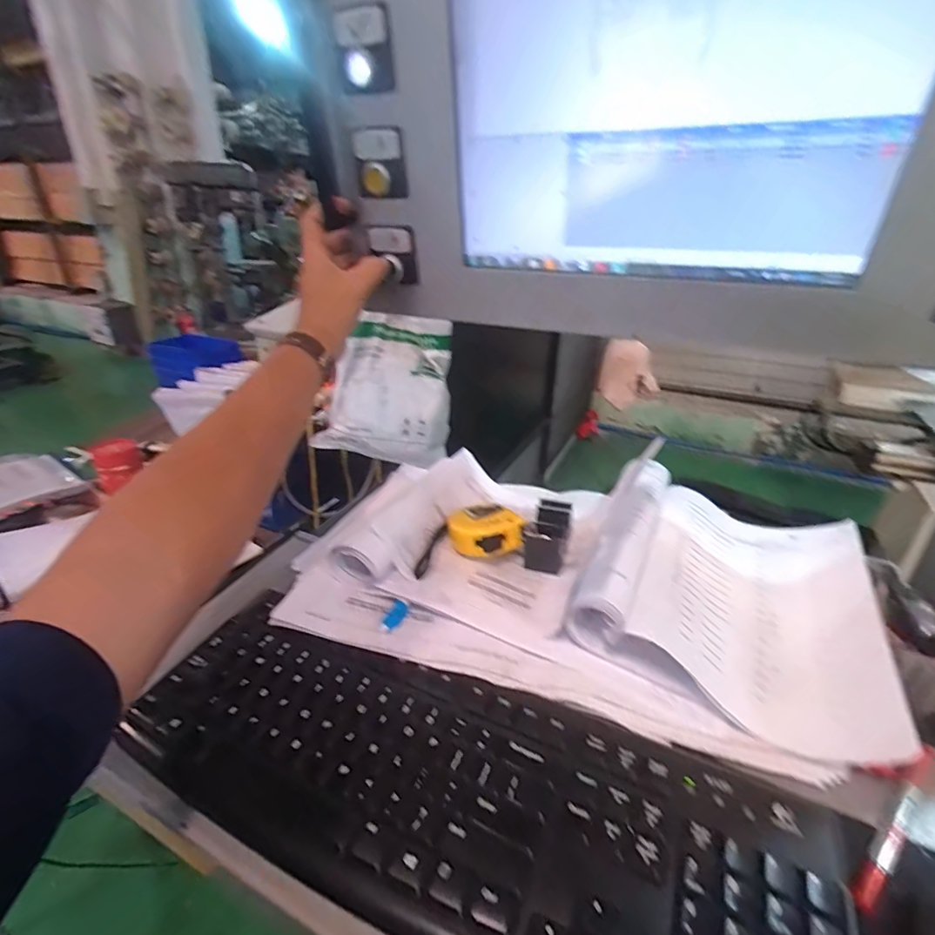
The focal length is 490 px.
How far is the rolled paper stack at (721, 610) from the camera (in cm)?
43.8
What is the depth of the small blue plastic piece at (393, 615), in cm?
40.1
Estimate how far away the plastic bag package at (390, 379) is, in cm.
80.3
